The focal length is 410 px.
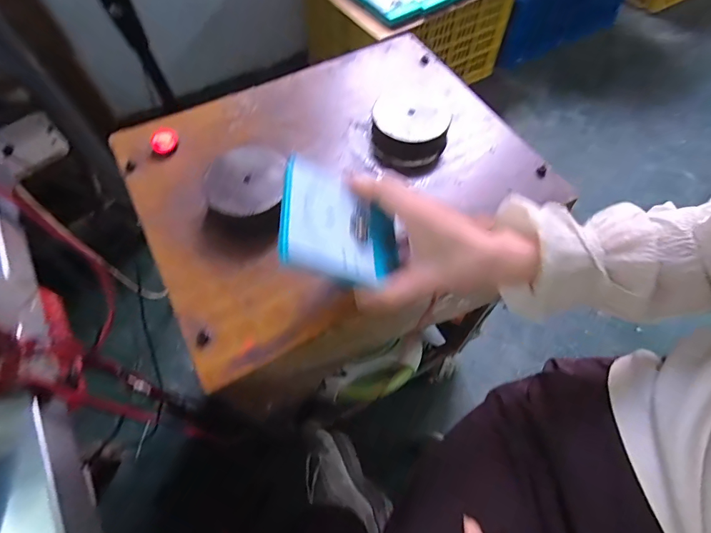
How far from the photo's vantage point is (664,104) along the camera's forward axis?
1348 millimetres

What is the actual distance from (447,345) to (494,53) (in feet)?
3.417

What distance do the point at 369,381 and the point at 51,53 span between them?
1.207 metres

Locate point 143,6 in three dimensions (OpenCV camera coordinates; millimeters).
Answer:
(-594, -729, 1135)

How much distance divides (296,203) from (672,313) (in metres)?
0.325

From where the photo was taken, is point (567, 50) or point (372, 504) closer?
point (372, 504)

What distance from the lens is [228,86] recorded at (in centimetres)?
137.5

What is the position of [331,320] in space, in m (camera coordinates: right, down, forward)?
(-0.023, 0.053, 0.394)

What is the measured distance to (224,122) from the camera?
52.1 centimetres

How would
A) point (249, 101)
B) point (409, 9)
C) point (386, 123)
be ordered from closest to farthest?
point (386, 123) < point (249, 101) < point (409, 9)

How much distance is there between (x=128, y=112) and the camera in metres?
1.294

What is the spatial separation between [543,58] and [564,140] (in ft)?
1.041

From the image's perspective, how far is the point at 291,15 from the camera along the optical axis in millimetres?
1302

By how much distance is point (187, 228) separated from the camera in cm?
43.3

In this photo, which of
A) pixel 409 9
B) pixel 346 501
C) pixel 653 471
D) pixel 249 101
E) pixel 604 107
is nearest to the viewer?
pixel 653 471

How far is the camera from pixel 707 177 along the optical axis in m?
1.238

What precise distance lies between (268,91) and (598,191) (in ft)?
3.685

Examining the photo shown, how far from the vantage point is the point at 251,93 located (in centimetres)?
54.2

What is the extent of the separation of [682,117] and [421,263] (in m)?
1.517

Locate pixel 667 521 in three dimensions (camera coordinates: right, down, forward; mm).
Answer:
(229, 188, 298)

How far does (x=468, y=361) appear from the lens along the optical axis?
1.024m

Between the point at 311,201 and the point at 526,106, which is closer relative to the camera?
the point at 311,201

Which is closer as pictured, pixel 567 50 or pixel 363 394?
pixel 363 394
